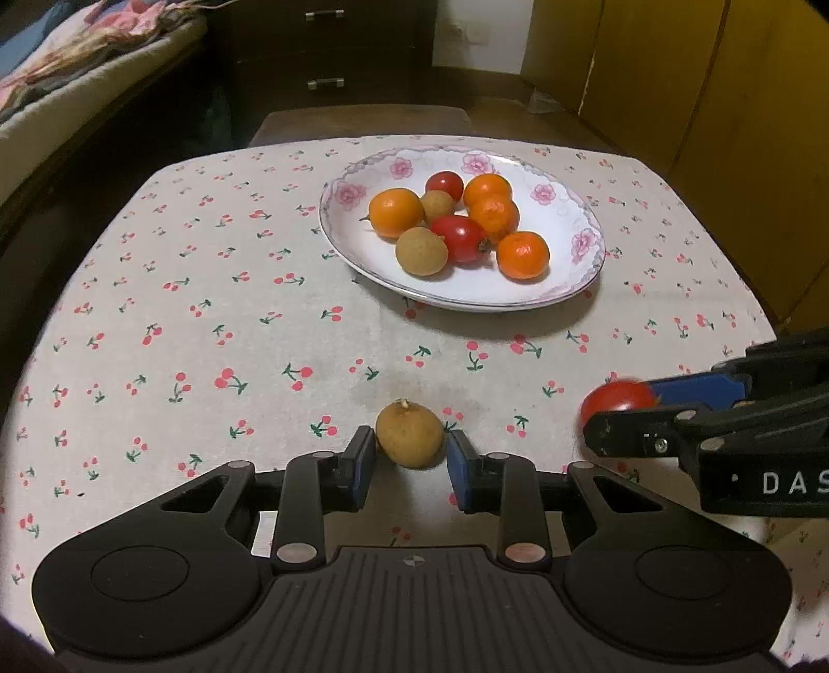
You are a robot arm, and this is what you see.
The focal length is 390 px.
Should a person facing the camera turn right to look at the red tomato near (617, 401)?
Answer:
no
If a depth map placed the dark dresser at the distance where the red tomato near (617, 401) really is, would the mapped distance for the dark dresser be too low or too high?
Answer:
too low
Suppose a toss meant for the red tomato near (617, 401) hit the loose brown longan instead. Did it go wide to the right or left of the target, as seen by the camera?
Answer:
left
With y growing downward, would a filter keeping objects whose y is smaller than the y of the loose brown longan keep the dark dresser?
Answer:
yes
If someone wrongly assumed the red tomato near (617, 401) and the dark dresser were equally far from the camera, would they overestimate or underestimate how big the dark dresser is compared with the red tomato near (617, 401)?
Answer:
underestimate
